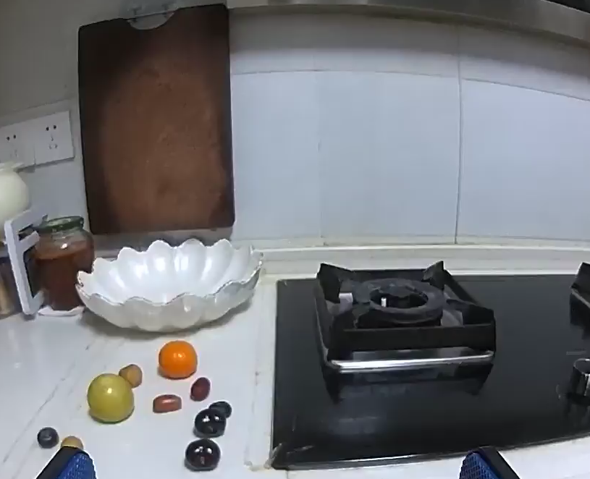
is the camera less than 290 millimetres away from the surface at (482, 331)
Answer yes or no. no
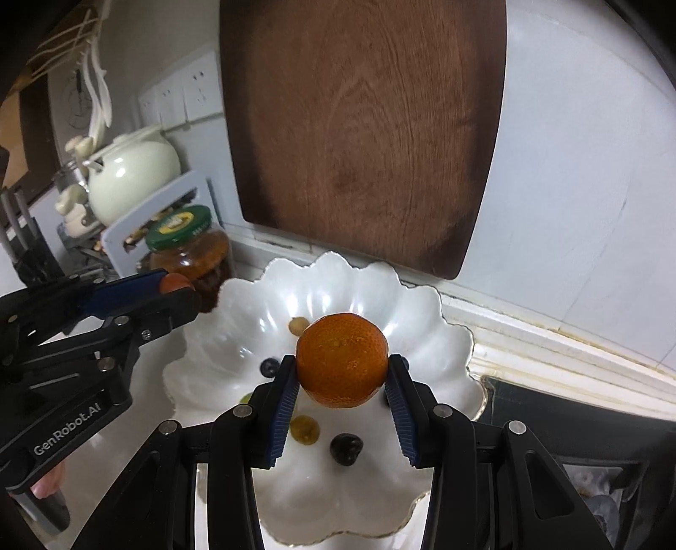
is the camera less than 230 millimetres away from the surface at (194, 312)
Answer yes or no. yes
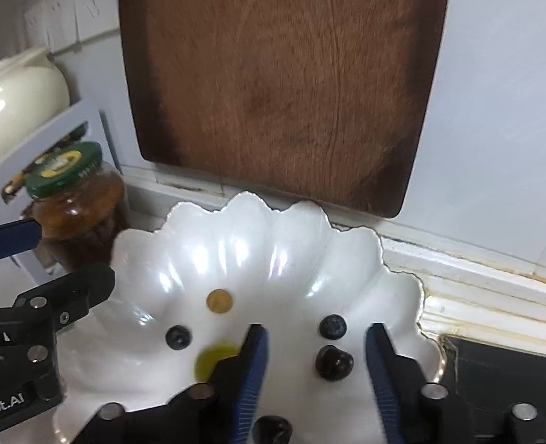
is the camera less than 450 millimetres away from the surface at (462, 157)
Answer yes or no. yes
